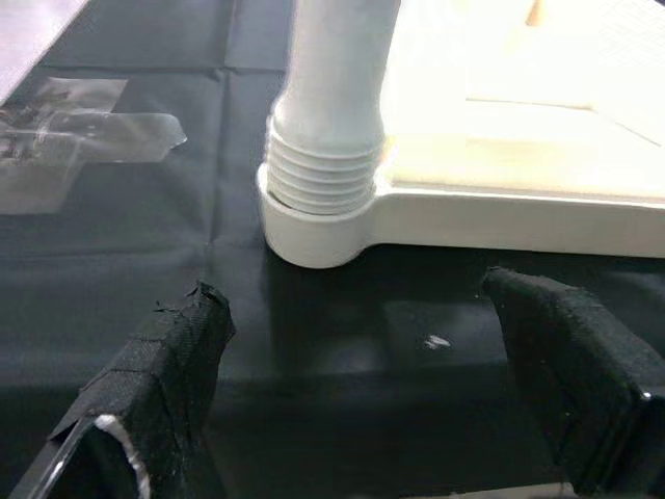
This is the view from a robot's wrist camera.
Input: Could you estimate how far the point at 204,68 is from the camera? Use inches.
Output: About 14.1 inches.
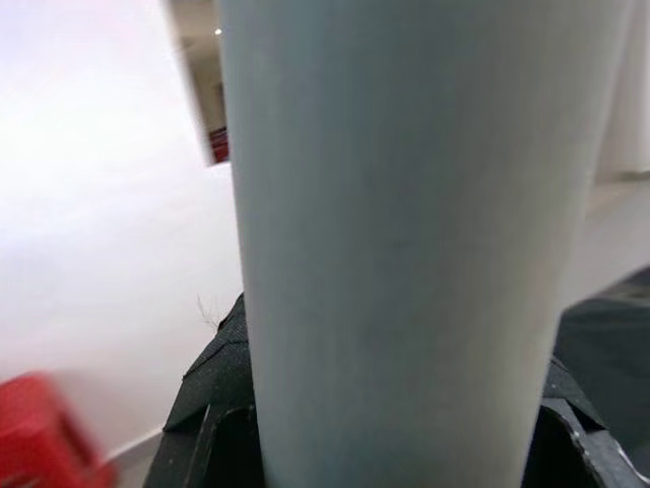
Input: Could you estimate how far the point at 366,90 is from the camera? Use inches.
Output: About 1.6 inches.
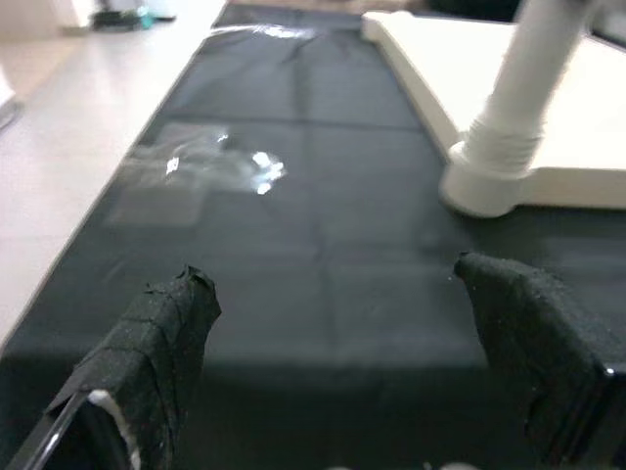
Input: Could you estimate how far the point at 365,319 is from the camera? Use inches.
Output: About 7.1 inches.
